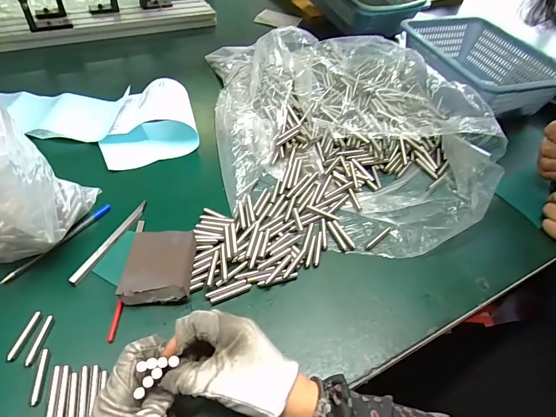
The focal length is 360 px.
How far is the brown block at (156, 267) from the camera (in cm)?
40.3
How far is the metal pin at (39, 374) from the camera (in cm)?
33.0
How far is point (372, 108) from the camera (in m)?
0.498
